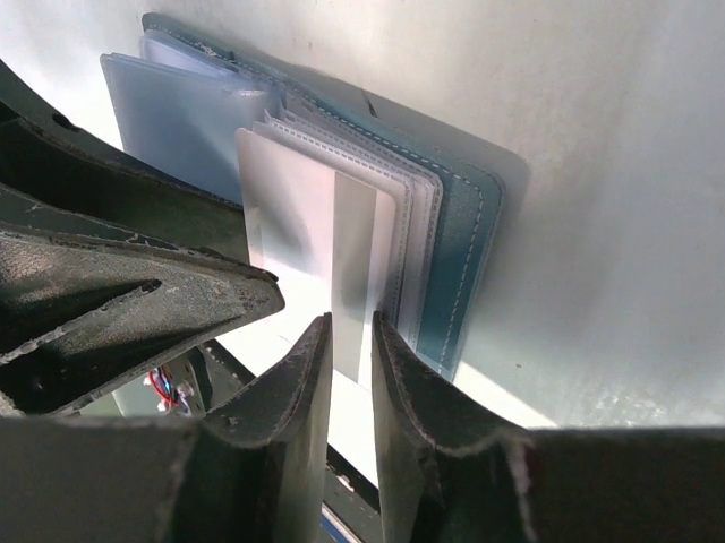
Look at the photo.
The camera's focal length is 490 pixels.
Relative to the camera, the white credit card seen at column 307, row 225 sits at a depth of 0.14 m.
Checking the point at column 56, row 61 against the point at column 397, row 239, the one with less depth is the point at column 397, row 239.
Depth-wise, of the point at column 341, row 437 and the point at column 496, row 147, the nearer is the point at column 496, row 147.
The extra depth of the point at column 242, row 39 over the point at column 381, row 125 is 0.03 m.
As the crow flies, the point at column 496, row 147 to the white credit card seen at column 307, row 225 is 0.06 m.
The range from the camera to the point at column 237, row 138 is 0.15 m.
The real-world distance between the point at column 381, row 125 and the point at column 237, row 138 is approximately 0.05 m.
